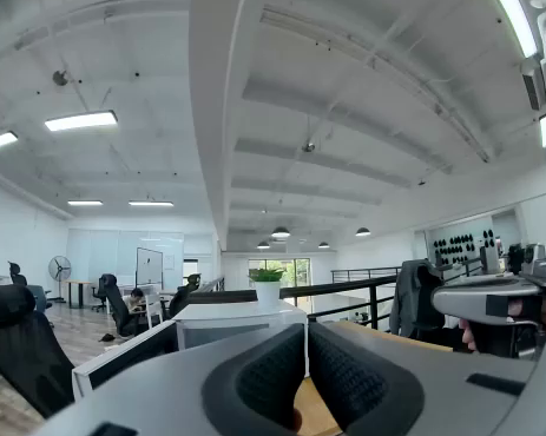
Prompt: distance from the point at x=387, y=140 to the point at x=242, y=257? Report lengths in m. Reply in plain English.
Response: As the crow flies, the point at x=387, y=140 to the point at x=242, y=257 is 5.93 m.

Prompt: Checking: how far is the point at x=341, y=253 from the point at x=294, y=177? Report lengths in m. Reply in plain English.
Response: The straight-line distance between the point at x=341, y=253 and the point at x=294, y=177 is 3.61 m.

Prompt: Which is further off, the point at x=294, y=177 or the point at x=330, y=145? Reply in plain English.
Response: Between the point at x=294, y=177 and the point at x=330, y=145, the more distant from the lens is the point at x=294, y=177.

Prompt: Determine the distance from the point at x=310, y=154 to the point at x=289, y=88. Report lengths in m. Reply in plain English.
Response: Taking depth into account, the point at x=310, y=154 and the point at x=289, y=88 are 1.89 m apart.

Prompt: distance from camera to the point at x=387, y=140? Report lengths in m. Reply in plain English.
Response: In this image, the depth of the point at x=387, y=140 is roughly 3.15 m.

